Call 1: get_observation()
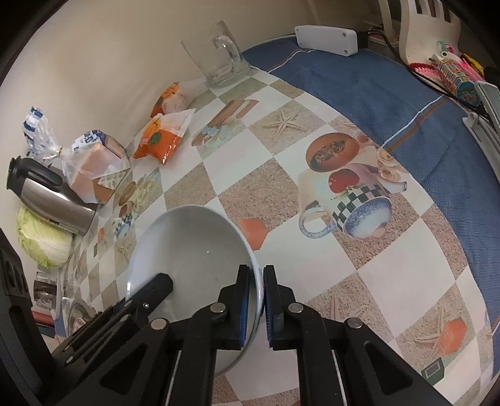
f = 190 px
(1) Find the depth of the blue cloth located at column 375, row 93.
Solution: 15.3 centimetres.
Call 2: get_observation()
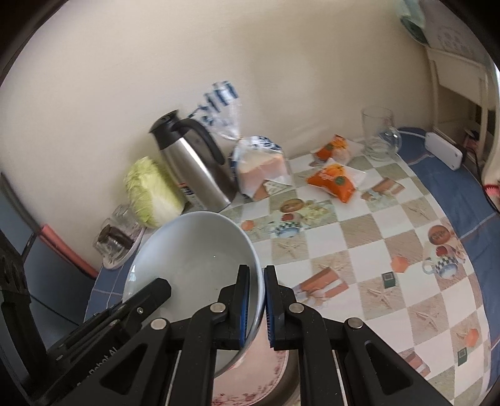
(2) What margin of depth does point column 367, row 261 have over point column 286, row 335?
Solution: 19.3 centimetres.
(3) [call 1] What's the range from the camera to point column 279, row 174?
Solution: 16.7 centimetres.
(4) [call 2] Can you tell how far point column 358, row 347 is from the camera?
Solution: 5.0 centimetres.
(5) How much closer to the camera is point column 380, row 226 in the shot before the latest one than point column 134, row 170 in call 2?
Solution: 30.7 centimetres.
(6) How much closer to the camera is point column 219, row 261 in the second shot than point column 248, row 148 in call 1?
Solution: 4.7 centimetres.
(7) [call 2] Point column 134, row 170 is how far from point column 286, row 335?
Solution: 51.7 centimetres.
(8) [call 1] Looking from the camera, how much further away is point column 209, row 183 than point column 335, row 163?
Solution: 4.9 centimetres.
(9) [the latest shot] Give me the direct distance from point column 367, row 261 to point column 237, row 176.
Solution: 30.4 centimetres.
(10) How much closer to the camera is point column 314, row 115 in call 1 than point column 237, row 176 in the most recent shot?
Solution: 23.2 centimetres.
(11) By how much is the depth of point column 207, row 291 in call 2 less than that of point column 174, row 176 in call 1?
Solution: 8.9 centimetres.
